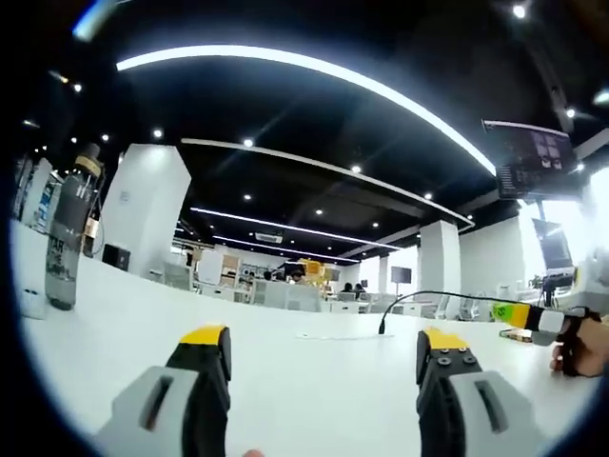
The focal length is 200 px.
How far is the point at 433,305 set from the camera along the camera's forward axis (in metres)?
2.925

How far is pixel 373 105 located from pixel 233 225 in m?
4.942

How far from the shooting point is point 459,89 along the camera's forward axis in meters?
1.424

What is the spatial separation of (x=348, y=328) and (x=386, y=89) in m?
1.870

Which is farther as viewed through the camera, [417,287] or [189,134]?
[417,287]

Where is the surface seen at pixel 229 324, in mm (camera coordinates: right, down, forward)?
(-233, 234, 444)

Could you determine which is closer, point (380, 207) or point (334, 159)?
point (334, 159)

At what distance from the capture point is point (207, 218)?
531.2cm

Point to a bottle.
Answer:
(68, 233)

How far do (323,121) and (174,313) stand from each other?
2727mm

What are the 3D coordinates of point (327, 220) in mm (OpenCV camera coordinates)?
(215, -365, 5404)

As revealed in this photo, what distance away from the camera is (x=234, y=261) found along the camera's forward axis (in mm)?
2955

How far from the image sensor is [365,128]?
245.2cm

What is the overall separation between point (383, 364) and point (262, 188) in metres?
4.240

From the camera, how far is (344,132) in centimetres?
260.3

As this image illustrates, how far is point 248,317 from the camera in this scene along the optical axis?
1.967 feet

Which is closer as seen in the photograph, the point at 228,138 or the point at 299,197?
the point at 228,138

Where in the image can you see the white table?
[124, 314]

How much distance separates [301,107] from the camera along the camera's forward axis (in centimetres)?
221.4
